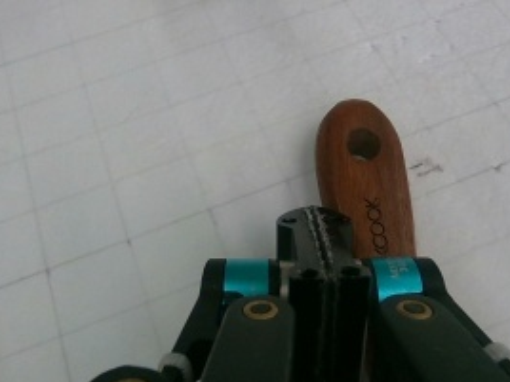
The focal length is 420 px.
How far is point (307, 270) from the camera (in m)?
0.07
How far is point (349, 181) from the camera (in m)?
0.11
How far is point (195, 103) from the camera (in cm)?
13.3
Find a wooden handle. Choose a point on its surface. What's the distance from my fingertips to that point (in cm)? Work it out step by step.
Where the fingertips would meet: pixel (301, 251), depth ≈ 11.2 cm
Wooden handle: pixel (358, 149), depth ≈ 11.6 cm
Forward = object depth - fingertip depth = 11.6 - 11.2 = 0.4 cm
Right of the fingertips ≈ 1.6 cm
Down from the fingertips ≈ -2.8 cm
Distance = √(forward² + right² + down²) = √(0.4² + 1.6² + (-2.8)²) = 3.2 cm
